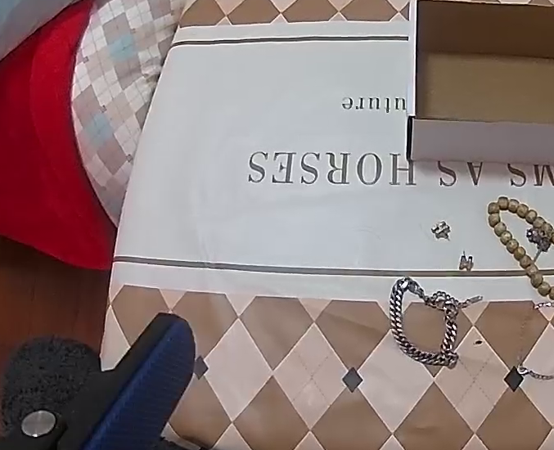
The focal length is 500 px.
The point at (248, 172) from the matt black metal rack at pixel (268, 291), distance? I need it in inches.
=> This photo doesn't show any matt black metal rack.
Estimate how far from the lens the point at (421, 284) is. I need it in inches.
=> Around 14.6 inches.
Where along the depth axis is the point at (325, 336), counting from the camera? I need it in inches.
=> Around 14.8 inches.
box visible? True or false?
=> True.
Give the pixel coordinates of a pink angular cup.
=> This image doesn't seem to have a pink angular cup in it.
